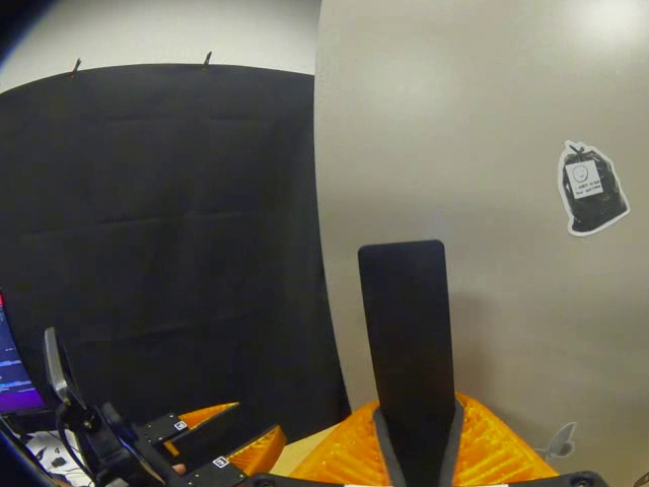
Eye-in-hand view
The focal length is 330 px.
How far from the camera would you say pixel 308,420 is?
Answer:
The depth is 106.1 cm.
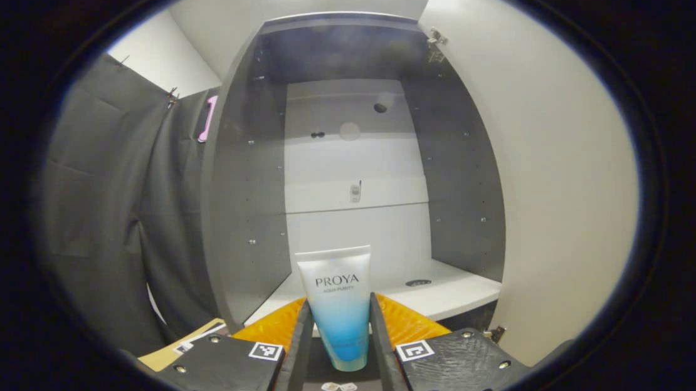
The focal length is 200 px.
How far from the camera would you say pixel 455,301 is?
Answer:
The depth is 20.7 cm.
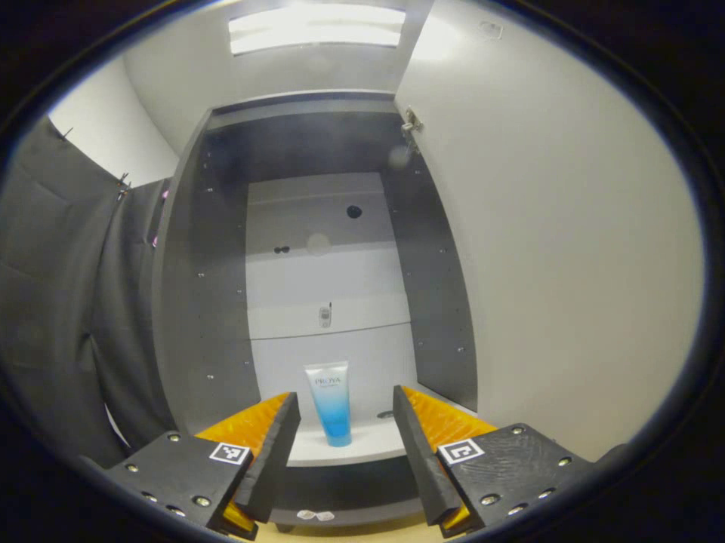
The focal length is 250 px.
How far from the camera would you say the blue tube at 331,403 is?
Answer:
The depth is 24.3 cm.
